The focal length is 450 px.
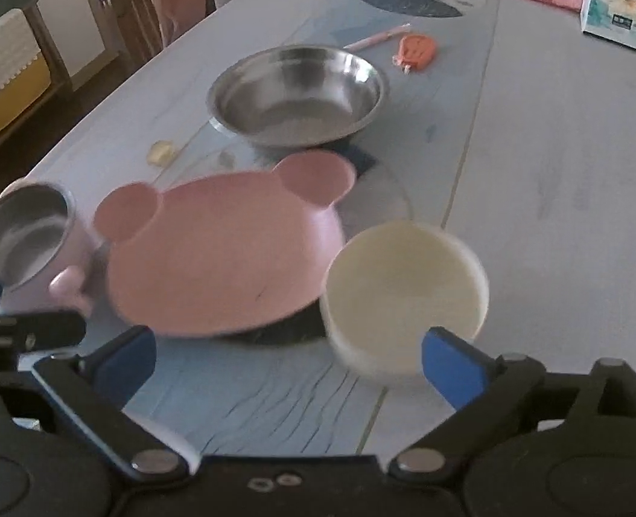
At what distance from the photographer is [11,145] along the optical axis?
175.7 centimetres

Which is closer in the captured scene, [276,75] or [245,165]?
[245,165]

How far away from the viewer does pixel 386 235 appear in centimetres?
32.8

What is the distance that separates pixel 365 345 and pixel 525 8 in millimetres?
720

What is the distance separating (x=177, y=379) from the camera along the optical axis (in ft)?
1.084

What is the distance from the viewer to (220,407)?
1.038ft

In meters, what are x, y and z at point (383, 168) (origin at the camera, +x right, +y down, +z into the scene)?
(0.067, -0.090, 0.447)

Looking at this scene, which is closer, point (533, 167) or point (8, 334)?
point (8, 334)

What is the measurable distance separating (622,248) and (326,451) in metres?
0.332

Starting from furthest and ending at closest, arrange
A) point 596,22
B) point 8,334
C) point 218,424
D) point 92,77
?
point 92,77, point 596,22, point 218,424, point 8,334

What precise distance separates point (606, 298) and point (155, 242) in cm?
41.3

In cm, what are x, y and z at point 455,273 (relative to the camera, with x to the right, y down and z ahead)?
(10.0, 1.2, 31.6)

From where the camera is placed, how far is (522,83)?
1.730ft

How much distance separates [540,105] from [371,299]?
371mm

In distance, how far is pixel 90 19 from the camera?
6.298ft

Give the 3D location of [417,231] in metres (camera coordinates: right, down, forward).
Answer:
(0.073, -0.020, 0.325)

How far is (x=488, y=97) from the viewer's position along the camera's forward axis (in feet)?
1.676

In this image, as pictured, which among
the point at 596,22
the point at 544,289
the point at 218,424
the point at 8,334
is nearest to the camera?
the point at 8,334

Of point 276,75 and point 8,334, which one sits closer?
point 8,334

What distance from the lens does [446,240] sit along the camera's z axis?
31.7cm

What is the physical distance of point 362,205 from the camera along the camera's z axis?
42.0 cm

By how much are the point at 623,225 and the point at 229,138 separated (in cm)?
44.2

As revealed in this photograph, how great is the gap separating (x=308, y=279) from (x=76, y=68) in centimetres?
225.2
